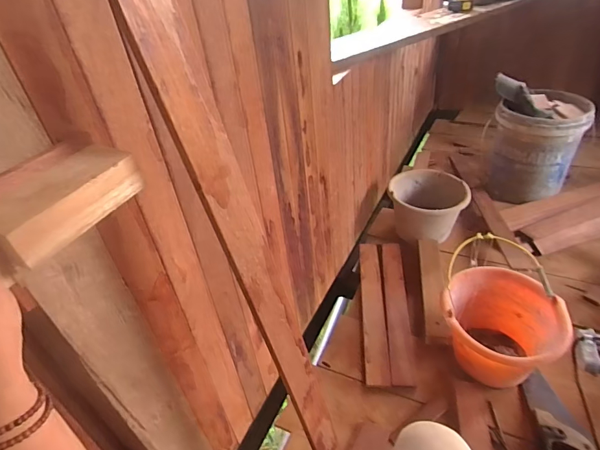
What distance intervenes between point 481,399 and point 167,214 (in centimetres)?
87.2

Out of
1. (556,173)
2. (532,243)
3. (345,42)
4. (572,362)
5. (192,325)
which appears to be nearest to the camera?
(192,325)

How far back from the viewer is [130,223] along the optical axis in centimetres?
51.3

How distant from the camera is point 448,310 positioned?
0.954 meters

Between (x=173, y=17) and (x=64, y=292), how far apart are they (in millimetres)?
317

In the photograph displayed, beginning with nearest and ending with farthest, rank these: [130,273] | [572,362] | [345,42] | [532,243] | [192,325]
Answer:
[130,273], [192,325], [572,362], [345,42], [532,243]

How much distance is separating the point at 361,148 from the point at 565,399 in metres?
0.895

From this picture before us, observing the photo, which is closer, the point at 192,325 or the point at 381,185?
the point at 192,325

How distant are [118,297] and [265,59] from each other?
1.557 ft

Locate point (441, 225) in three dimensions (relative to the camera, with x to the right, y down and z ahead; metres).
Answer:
(0.506, 0.003, 1.408)

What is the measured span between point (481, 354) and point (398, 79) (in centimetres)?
113.2

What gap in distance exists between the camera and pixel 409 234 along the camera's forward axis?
56.69 inches

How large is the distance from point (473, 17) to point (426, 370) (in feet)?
3.740

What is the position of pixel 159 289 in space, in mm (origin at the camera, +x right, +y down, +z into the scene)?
(-208, 96, 585)

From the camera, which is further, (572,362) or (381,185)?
(381,185)

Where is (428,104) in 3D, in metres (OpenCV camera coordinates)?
(0.736, -0.688, 2.256)

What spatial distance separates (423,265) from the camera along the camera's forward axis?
1.343m

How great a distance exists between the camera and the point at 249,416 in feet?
3.149

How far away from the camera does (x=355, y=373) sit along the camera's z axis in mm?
1069

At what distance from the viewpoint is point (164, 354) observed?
2.041ft

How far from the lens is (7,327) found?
0.269 metres

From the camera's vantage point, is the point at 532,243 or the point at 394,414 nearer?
the point at 394,414

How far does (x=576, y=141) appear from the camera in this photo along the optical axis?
145.6cm
